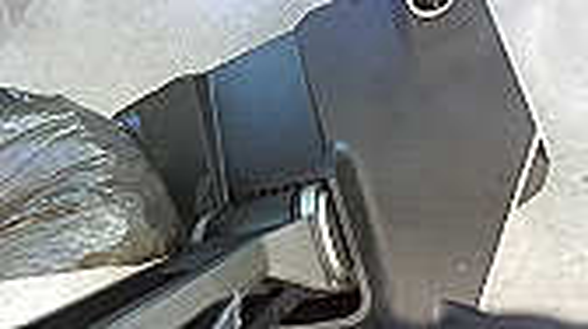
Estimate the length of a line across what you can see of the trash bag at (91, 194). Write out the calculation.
True size ≈ 16.1 cm
Opposite edges: (91, 113), (91, 264)
Apparent size = 264 − 113 = 151 px
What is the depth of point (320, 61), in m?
0.429
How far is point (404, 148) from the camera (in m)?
0.386
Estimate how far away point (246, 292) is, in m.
0.237
